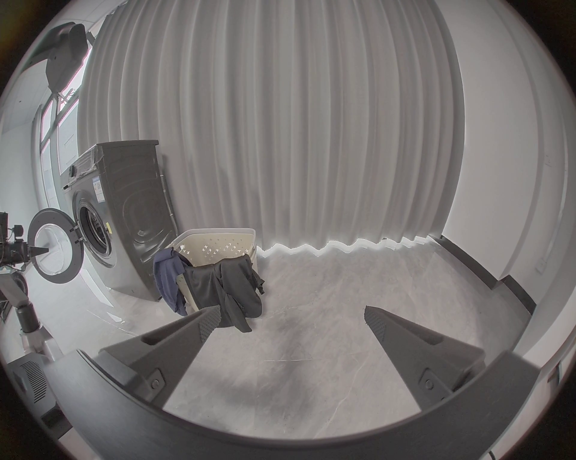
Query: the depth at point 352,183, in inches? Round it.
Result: About 37 inches from the camera.
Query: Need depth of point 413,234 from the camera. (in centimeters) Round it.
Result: Depth: 115 centimeters.
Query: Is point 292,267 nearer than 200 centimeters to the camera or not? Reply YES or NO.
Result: YES
